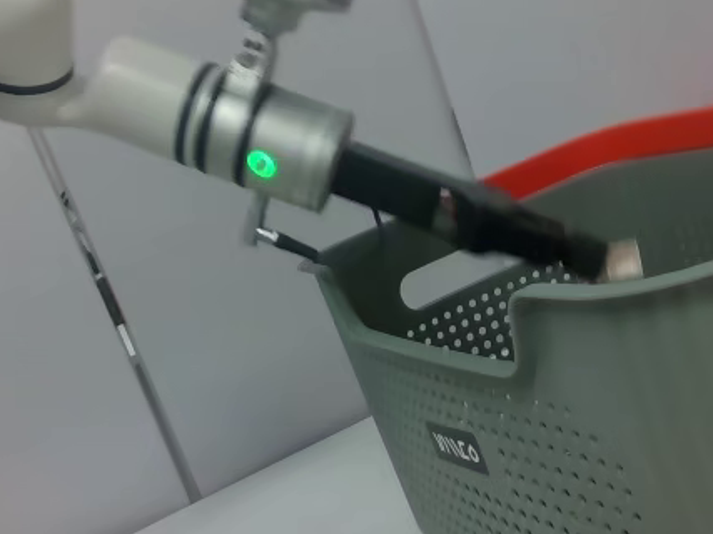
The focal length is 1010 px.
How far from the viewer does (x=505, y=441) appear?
44.9 cm

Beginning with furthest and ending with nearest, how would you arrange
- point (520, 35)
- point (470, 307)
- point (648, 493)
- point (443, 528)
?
1. point (520, 35)
2. point (470, 307)
3. point (443, 528)
4. point (648, 493)

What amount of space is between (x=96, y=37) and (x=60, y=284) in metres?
0.208

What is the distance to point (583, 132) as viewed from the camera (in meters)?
0.794

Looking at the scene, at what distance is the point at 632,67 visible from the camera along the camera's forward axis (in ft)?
2.374

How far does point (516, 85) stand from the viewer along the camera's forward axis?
2.773 feet

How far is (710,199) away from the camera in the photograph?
648mm

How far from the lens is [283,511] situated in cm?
79.1

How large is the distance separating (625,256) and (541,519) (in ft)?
0.535

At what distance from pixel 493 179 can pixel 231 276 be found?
0.943 feet

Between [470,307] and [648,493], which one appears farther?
[470,307]

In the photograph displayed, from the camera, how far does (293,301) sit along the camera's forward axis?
35.89 inches

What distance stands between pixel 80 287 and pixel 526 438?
0.525 metres

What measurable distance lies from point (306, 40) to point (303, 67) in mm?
23

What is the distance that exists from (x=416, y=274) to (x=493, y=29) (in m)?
0.236

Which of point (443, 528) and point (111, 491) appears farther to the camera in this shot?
point (111, 491)

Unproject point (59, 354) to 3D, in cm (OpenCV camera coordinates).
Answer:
(-25.4, 7.5, 85.2)

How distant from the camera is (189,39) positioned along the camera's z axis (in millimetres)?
859

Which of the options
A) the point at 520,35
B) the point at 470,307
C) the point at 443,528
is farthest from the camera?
the point at 520,35

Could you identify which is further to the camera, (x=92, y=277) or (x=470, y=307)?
(x=92, y=277)

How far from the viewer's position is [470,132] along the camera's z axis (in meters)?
0.933

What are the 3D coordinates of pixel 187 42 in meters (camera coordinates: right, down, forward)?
(-0.143, -0.190, 0.859)

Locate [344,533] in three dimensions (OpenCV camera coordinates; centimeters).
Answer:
(-0.8, 18.9, 71.2)
